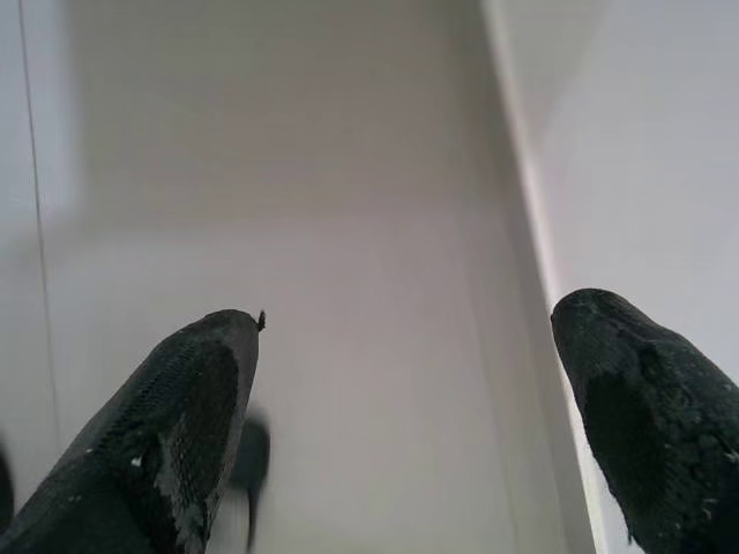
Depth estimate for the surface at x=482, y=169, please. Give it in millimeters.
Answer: 866 millimeters.
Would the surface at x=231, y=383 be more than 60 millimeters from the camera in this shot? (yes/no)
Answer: Yes.
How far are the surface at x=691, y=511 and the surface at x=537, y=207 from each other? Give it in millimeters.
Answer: 779 millimeters.
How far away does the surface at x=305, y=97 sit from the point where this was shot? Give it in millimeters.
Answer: 849 millimeters.
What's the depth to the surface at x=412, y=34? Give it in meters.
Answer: 0.885 meters.
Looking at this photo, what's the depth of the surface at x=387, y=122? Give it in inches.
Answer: 33.6 inches.
